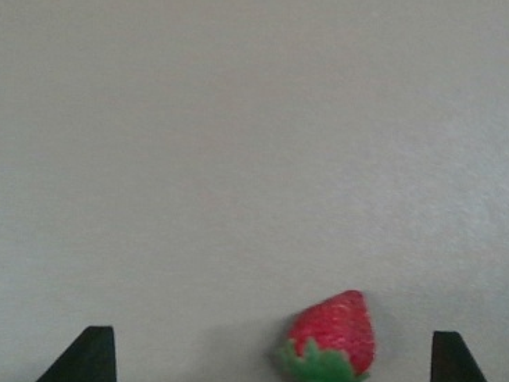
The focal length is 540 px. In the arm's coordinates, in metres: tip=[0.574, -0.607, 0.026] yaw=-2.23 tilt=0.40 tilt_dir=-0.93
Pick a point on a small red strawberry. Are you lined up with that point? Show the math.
Small red strawberry: at (326, 354)
Going straight down, the gripper lands at: (271, 357)
Offset right in the image ≈ 0.016 m
Offset up in the image ≈ 0.002 m
Image right, in the arm's axes = (cos(yaw), sin(yaw)) = (cos(-2.23), sin(-2.23)) = (-0.612, -0.790)
Image up, in the arm's axes = (-sin(yaw), cos(yaw)) = (0.790, -0.612)
Move = offset right · image right + offset up · image up = 0.016 · (-0.612, -0.790) + 0.002 · (0.790, -0.612) = (-0.008, -0.014) m
New position = tip + move = (0.574, -0.607) + (-0.008, -0.014) = (0.566, -0.621) m
Length of the move = √((-0.008)² + (-0.014)²) = 0.016 m
Lined up (within 0.02 m)? 0.016 < 0.02, so yes
